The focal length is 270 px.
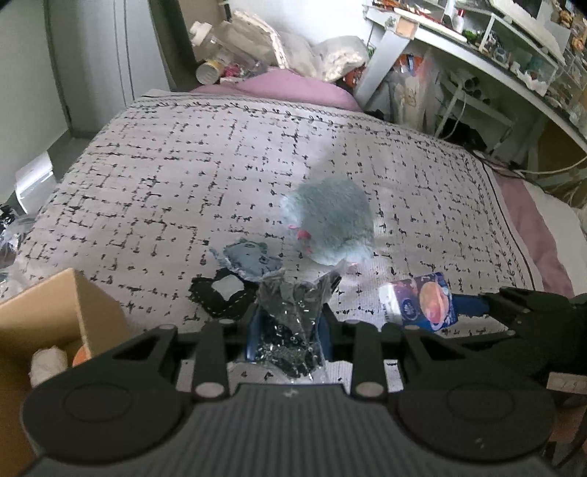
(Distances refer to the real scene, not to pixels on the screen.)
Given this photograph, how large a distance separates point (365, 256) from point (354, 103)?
445 millimetres

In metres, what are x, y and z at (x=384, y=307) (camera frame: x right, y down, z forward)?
(0.078, 0.051, 0.211)

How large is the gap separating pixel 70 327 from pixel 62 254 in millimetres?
120

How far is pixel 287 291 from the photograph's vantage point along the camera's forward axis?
14.7 cm

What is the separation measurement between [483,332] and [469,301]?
93 mm

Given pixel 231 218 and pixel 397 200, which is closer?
pixel 231 218

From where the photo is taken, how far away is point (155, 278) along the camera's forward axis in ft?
0.832

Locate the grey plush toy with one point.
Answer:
[330, 224]

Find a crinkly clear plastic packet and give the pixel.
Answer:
(294, 323)

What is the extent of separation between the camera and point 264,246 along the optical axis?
0.938ft

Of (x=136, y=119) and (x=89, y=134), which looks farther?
(x=89, y=134)

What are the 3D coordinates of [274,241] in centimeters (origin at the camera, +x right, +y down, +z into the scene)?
(-1.7, -0.3, 29.7)

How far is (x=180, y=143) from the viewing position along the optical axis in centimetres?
36.9

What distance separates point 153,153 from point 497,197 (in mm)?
618

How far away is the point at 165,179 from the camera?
0.327 metres

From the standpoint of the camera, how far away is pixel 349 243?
24.2 centimetres

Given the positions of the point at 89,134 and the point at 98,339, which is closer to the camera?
the point at 98,339

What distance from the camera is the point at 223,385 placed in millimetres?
62

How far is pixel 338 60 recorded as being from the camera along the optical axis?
558mm
